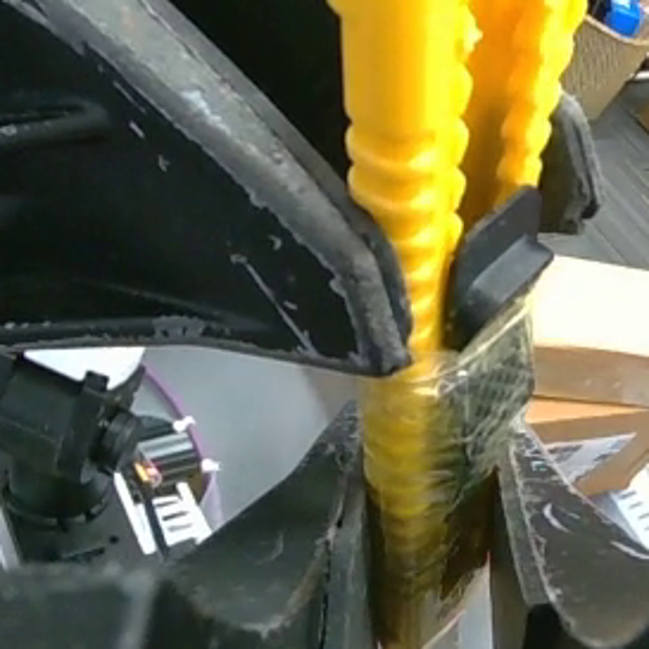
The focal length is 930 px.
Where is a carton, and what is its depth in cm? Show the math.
Location: (621, 334)
Opposite edges: (623, 404), (636, 269)
Apparent size = √((636 − 623)² + (404 − 269)²) = 136 px
True size ≈ 10.3 cm
Distance = focal length × true size ÷ apparent size = 930 × 10.3 ÷ 136 = 70.4 cm
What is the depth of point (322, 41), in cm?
9.7
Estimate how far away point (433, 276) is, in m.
0.080
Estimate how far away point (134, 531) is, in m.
0.620
